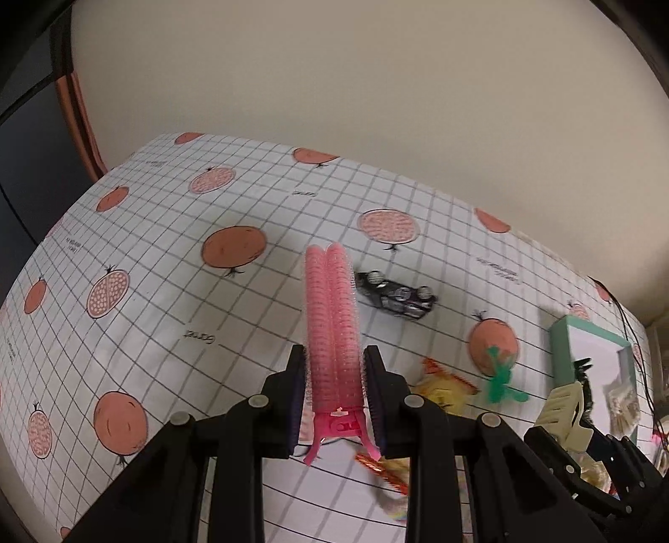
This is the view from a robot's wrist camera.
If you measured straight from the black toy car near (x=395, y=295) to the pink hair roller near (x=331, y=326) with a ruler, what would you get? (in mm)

108 mm.

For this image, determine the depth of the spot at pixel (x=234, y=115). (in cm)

41.2 cm.

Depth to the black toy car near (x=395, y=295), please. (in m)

0.208 m.

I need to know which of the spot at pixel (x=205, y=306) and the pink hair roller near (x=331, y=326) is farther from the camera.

The spot at pixel (x=205, y=306).

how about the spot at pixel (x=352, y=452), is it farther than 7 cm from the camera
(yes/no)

Yes.

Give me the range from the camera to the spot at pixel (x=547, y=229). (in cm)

33.6 cm.

